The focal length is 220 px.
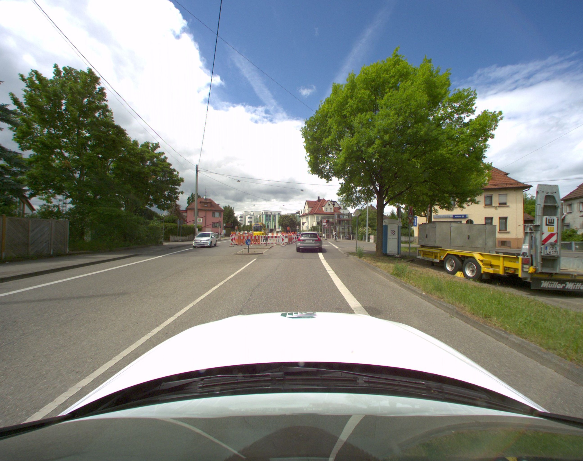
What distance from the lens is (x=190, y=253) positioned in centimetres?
1572

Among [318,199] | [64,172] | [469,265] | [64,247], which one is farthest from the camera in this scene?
[318,199]

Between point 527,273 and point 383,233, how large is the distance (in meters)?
6.43

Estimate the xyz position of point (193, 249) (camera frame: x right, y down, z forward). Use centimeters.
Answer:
(-856, 172, 1823)

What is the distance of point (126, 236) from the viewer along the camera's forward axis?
735 inches

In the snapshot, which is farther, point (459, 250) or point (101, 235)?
point (101, 235)

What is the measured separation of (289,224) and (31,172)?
61.2 meters

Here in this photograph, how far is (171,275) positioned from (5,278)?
473cm

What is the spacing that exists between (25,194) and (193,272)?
1122cm

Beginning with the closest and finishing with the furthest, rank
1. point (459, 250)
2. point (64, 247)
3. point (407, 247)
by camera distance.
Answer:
point (459, 250) → point (64, 247) → point (407, 247)

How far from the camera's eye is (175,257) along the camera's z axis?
43.0 ft

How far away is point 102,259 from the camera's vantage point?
11325mm

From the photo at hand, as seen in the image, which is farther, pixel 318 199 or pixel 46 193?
pixel 318 199

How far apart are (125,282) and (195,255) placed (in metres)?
7.74

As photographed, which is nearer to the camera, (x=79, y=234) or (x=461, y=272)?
(x=461, y=272)

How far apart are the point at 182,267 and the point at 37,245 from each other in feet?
25.3

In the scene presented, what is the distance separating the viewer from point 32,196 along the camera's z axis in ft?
42.5

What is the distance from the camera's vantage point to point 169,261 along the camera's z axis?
11318 millimetres

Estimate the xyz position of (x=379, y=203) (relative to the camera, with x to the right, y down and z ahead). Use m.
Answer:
(4.79, -1.47, 12.51)

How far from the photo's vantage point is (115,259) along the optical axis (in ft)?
39.1

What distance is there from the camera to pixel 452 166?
9.60 metres

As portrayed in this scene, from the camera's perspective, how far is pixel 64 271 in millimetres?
8739

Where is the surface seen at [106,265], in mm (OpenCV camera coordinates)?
(-8912, 1677, 10258)
